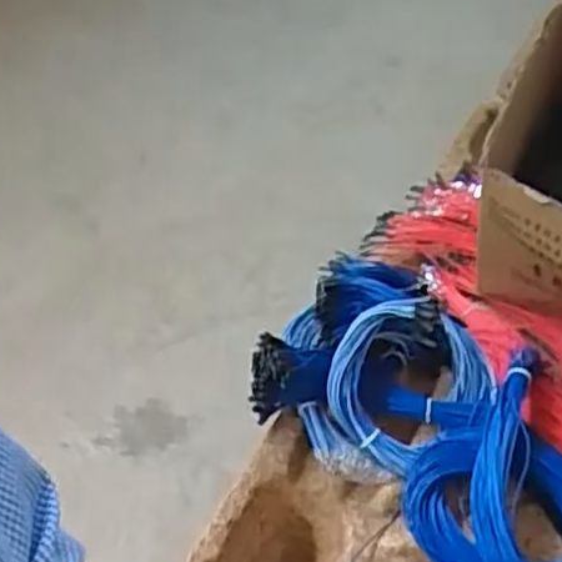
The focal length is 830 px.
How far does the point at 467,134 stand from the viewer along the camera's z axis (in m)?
1.436

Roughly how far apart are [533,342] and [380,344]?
22.0cm

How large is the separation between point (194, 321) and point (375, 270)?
35.2 centimetres

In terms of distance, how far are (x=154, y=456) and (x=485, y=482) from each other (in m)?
0.473

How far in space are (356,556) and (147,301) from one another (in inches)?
24.00

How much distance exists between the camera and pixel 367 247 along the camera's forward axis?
130.5 cm

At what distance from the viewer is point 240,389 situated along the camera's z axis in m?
1.244

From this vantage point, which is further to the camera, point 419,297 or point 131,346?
point 131,346

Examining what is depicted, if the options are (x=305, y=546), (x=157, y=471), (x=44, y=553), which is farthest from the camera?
(x=157, y=471)

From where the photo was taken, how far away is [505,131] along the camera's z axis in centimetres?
124.7

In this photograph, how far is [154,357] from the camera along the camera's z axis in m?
1.322

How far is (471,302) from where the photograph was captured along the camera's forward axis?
3.912 feet

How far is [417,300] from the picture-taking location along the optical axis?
3.614 ft

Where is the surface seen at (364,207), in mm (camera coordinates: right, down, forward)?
(142, -126, 1431)

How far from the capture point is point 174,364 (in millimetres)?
1304

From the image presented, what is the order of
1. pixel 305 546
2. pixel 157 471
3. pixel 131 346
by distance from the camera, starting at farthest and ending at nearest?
pixel 131 346 > pixel 157 471 > pixel 305 546

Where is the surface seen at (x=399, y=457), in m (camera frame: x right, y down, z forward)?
(0.144, 0.216, 1.034)

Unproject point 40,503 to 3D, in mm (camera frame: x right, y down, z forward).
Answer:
(-100, 93, 346)

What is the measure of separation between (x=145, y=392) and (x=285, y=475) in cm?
33.4

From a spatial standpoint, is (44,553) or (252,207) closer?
(44,553)

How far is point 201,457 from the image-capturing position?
120.4 centimetres

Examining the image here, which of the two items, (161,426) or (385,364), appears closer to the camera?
(385,364)

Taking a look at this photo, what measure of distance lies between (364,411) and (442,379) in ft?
0.486
